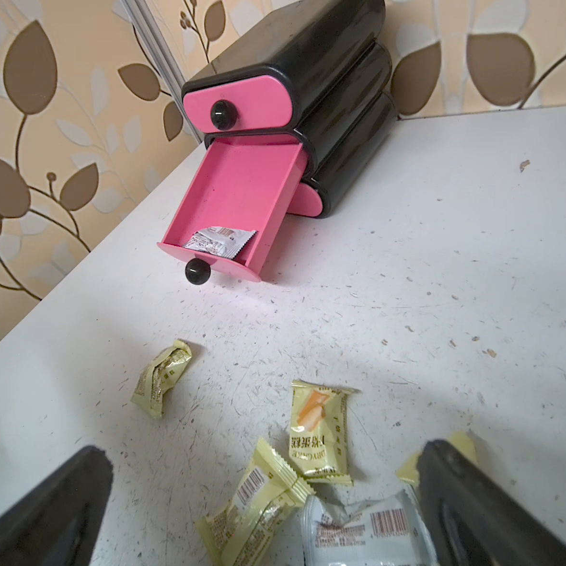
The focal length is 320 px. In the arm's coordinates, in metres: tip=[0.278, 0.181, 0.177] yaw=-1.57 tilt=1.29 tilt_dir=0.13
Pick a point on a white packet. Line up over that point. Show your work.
White packet: at (370, 537)
Where the gripper would land: (357, 552)
Gap right in the image ~ 0.009 m
Gap up in the image ~ 0.007 m
Image right, in the arm's axes = (cos(yaw), sin(yaw)) = (cos(-1.57), sin(-1.57)) = (0.001, -1.000)
Image up, in the arm's axes = (-sin(yaw), cos(yaw)) = (1.000, 0.001)
Move = gap right * image right + gap up * image up = 0.009 * (0.001, -1.000) + 0.007 * (1.000, 0.001) = (0.007, -0.009) m
Goal = tip + move = (0.278, 0.181) + (0.007, -0.009) = (0.285, 0.172) m
Length of the move = sqrt(0.007**2 + (-0.009)**2) = 0.011 m
Lined up to begin with (within 0.02 m)? 0.011 < 0.02, so yes
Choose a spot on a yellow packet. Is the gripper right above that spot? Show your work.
Yellow packet: at (318, 404)
Where the gripper would land: (357, 552)
Gap right in the image ~ -0.010 m
Gap up in the image ~ 0.087 m
Image right, in the arm's axes = (cos(yaw), sin(yaw)) = (cos(-1.57), sin(-1.57)) = (0.001, -1.000)
Image up, in the arm's axes = (-sin(yaw), cos(yaw)) = (1.000, 0.001)
Move = gap right * image right + gap up * image up = -0.010 * (0.001, -1.000) + 0.087 * (1.000, 0.001) = (0.087, 0.010) m
Goal = tip + move = (0.278, 0.181) + (0.087, 0.010) = (0.365, 0.191) m
Length of the move = sqrt(0.087**2 + 0.010**2) = 0.088 m
Lined up (within 0.02 m)? 0.088 >= 0.02, so no
